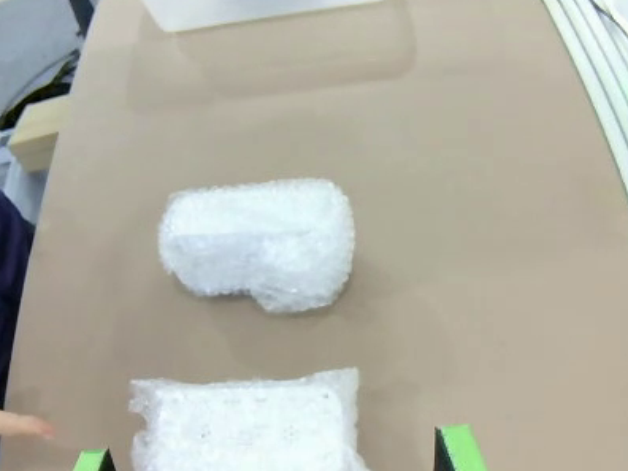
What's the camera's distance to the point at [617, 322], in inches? 17.4
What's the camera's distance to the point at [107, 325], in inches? 19.7
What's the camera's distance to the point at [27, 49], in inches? 90.2
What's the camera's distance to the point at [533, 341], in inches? 17.5
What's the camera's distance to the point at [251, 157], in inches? 22.6
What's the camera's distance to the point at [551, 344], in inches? 17.4
